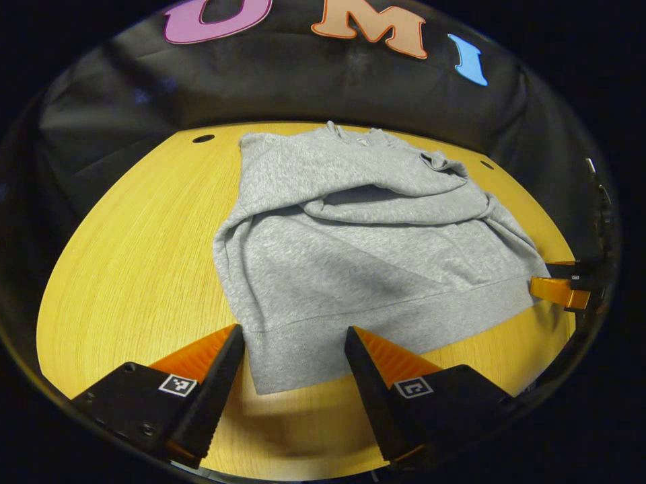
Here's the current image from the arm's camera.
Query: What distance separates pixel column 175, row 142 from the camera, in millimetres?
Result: about 384 mm
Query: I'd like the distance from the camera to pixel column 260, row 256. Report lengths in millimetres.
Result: about 173 mm
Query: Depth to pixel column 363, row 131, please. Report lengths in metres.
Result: about 0.474 m
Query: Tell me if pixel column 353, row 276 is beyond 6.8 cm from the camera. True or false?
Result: true
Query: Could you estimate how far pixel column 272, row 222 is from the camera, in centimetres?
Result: about 19.6 cm
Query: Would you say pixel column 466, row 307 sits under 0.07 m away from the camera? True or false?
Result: false
